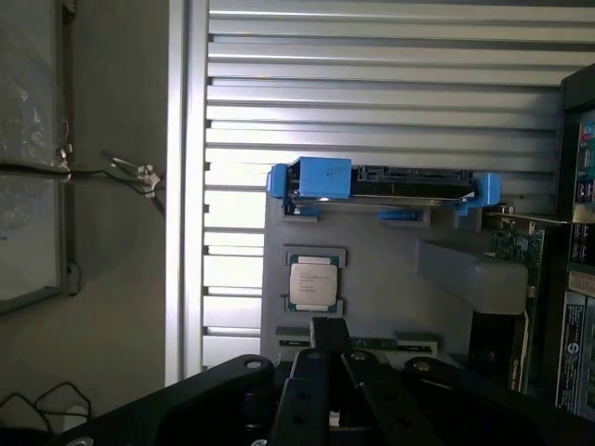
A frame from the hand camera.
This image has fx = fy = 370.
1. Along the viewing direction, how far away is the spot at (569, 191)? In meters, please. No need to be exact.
About 0.32 meters.
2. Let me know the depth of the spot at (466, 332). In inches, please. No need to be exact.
Maybe 13 inches.
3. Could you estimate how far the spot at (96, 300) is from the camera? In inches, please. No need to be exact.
Approximately 47 inches.
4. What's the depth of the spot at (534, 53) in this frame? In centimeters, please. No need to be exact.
Roughly 33 centimeters from the viewpoint.
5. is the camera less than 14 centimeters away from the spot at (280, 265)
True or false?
false
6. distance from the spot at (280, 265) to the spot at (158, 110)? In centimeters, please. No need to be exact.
I get 97 centimeters.
